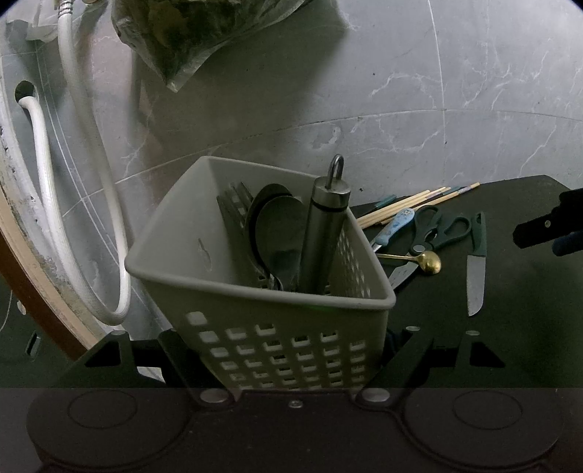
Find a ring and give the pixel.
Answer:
(331, 175)

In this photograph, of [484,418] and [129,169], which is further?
[129,169]

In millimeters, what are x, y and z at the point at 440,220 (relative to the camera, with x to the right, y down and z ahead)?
(200, -24, 333)

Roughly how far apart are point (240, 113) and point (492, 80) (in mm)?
412

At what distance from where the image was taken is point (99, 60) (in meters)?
0.26

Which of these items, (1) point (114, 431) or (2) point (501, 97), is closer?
(1) point (114, 431)

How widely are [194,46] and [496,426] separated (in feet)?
0.96

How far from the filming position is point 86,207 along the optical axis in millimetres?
347

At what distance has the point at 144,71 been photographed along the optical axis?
0.28m

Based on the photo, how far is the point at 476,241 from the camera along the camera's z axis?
11.23 inches

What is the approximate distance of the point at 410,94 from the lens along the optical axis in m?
0.33

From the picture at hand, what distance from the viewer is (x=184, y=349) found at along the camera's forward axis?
0.09 meters

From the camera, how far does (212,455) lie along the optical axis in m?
0.04

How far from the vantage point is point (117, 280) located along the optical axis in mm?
408

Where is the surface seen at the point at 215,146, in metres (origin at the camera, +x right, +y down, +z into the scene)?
(-0.100, -0.120, 0.343)

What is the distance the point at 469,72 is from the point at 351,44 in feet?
0.66

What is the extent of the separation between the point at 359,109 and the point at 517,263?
28.1cm

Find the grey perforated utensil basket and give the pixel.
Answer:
(204, 254)
